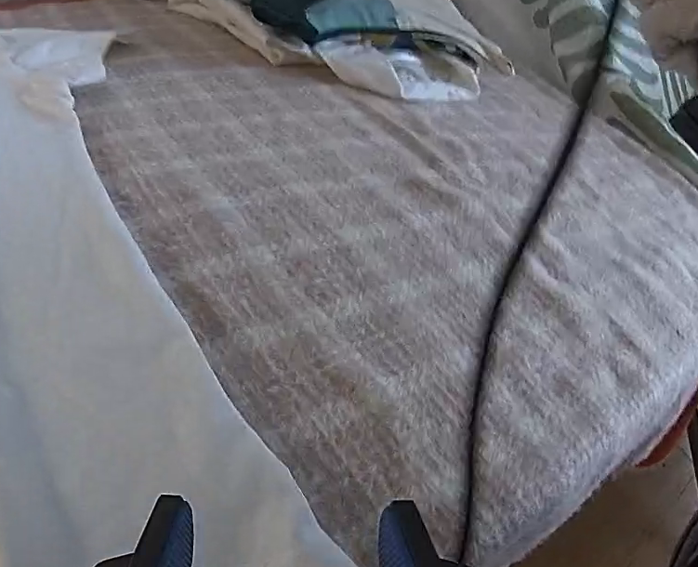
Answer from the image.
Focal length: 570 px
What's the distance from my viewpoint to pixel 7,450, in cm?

15.3 cm

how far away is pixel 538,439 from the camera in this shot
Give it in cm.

22.5 cm

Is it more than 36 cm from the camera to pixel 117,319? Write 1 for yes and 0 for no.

0

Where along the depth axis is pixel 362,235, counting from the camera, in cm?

28.9 cm

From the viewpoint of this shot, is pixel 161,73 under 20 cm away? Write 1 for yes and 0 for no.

0

